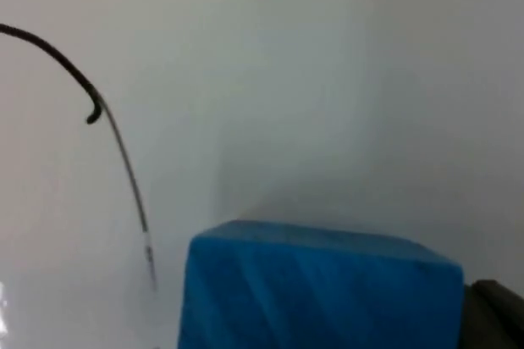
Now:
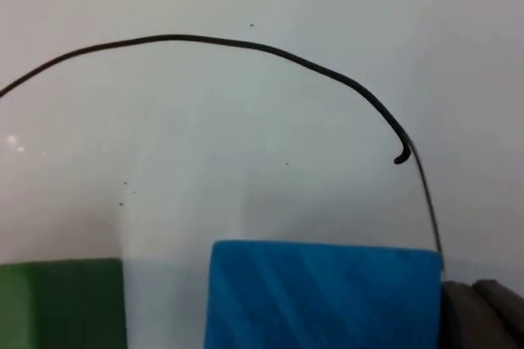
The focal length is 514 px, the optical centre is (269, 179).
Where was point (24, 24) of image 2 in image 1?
out of view
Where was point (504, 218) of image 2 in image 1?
[200, 168]
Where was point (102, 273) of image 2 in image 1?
out of view
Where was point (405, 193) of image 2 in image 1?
[101, 154]
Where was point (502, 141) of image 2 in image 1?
[192, 87]
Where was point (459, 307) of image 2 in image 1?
on the gripper
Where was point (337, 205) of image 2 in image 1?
[33, 176]
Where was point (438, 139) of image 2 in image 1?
[130, 91]
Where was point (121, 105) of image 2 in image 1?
out of view
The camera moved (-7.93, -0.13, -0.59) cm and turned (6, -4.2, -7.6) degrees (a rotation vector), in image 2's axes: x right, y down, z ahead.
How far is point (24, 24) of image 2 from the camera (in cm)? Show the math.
Match in image 1: out of view, so can't triangulate
Depth ≈ 18.9 cm
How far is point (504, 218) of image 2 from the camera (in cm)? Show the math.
Match in image 1: (200, 168)
Lens distortion: small
Without the rotation = (200, 168) rotated by (-6, 4.2, 7.6) degrees = (236, 215)
Shift in x = 236 − 504 = -268 px
Pixels from centre = 236 − 269 = -33 px
Depth = (focal length × move right − pixels from centre × move ahead) ÷ shift = (514 × (-7.93) − (-33) × (-0.59)) ÷ (-268) = (-4076.02 − 19.47) ÷ (-268) = -4095.49 ÷ (-268) = 15.3 cm
